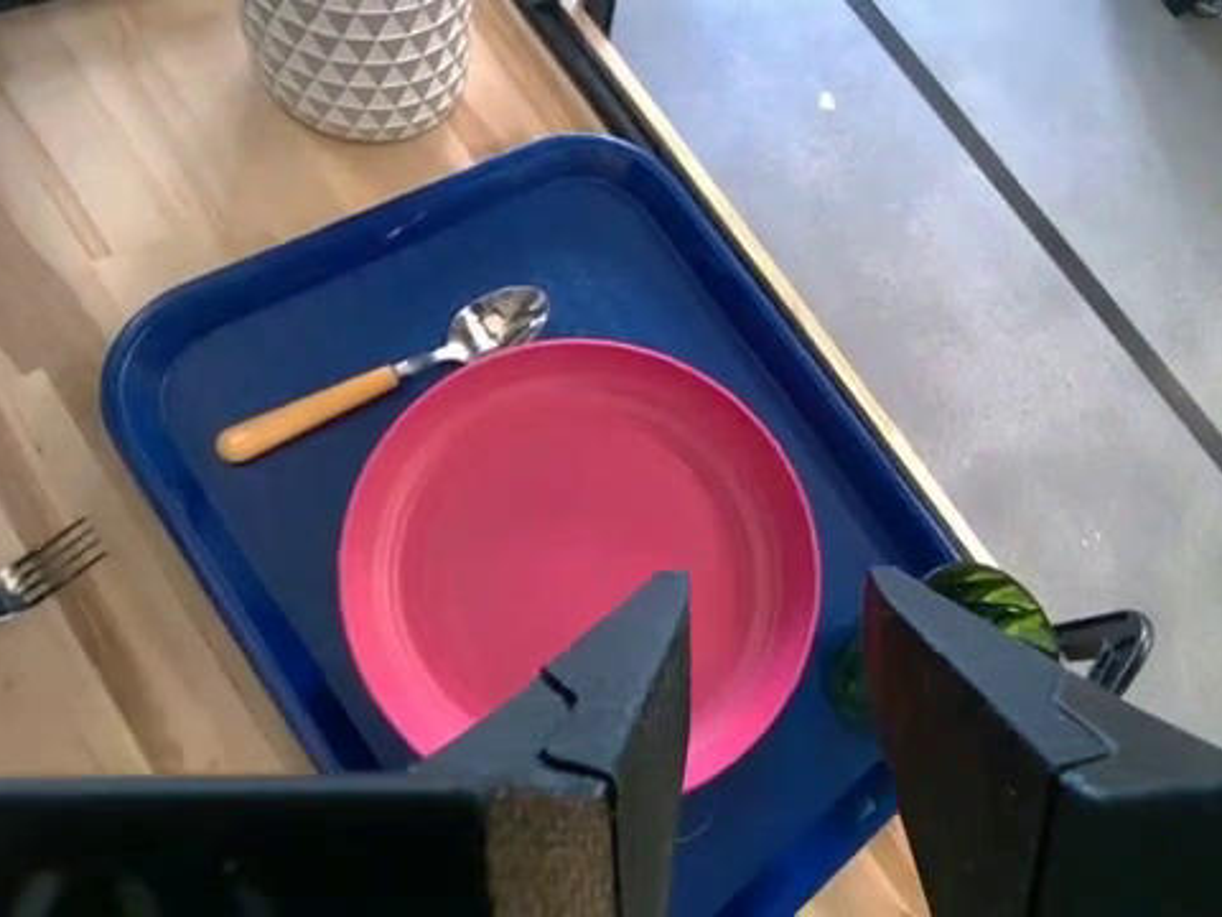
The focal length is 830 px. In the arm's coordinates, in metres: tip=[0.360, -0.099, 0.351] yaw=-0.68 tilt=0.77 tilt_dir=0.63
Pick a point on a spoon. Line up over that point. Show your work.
Spoon: at (497, 322)
Spot straight below the gripper: (560, 743)
Error right in the picture ≈ -0.056 m
Error up in the picture ≈ 0.231 m
Picture right, in the arm's axes = (cos(yaw), sin(yaw)) = (cos(-0.68), sin(-0.68)) = (0.778, -0.629)
Picture up, in the arm's axes = (-sin(yaw), cos(yaw)) = (0.629, 0.778)
Move = error right × picture right + error up × picture up = -0.056 × (0.778, -0.629) + 0.231 × (0.629, 0.778) = (0.102, 0.215) m
Goal = tip + move = (0.360, -0.099) + (0.102, 0.215) = (0.462, 0.116) m
Length of the move = √(0.102² + 0.215²) = 0.238 m
Lined up already (within 0.02 m)? 0.238 ≥ 0.02, so no
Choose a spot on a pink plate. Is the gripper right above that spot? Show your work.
Pink plate: at (576, 472)
Spot straight below the gripper: (560, 743)
Error right in the picture ≈ -0.003 m
Error up in the picture ≈ 0.147 m
Picture right, in the arm's axes = (cos(yaw), sin(yaw)) = (cos(-0.68), sin(-0.68)) = (0.778, -0.629)
Picture up, in the arm's axes = (-sin(yaw), cos(yaw)) = (0.629, 0.778)
Move = error right × picture right + error up × picture up = -0.003 × (0.778, -0.629) + 0.147 × (0.629, 0.778) = (0.090, 0.116) m
Goal = tip + move = (0.360, -0.099) + (0.090, 0.116) = (0.450, 0.017) m
Length of the move = √(0.090² + 0.116²) = 0.147 m
Lined up (within 0.02 m)? 0.147 ≥ 0.02, so no
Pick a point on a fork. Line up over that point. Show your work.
Fork: at (62, 559)
Spot straight below the gripper: (560, 743)
Error right in the picture ≈ -0.249 m
Error up in the picture ≈ 0.079 m
Picture right, in the arm's axes = (cos(yaw), sin(yaw)) = (cos(-0.68), sin(-0.68)) = (0.778, -0.629)
Picture up, in the arm's axes = (-sin(yaw), cos(yaw)) = (0.629, 0.778)
Move = error right × picture right + error up × picture up = -0.249 × (0.778, -0.629) + 0.079 × (0.629, 0.778) = (-0.144, 0.218) m
Goal = tip + move = (0.360, -0.099) + (-0.144, 0.218) = (0.216, 0.119) m
Length of the move = √((-0.144)² + 0.218²) = 0.261 m
Lined up already (within 0.02 m)? 0.261 ≥ 0.02, so no
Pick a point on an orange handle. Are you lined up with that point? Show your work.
Orange handle: at (294, 419)
Spot straight below the gripper: (560, 743)
Error right in the picture ≈ -0.156 m
Error up in the picture ≈ 0.159 m
Picture right, in the arm's axes = (cos(yaw), sin(yaw)) = (cos(-0.68), sin(-0.68)) = (0.778, -0.629)
Picture up, in the arm's axes = (-sin(yaw), cos(yaw)) = (0.629, 0.778)
Move = error right × picture right + error up × picture up = -0.156 × (0.778, -0.629) + 0.159 × (0.629, 0.778) = (-0.021, 0.222) m
Goal = tip + move = (0.360, -0.099) + (-0.021, 0.222) = (0.339, 0.123) m
Length of the move = √((-0.021)² + 0.222²) = 0.223 m
Lined up (within 0.02 m)? 0.223 ≥ 0.02, so no
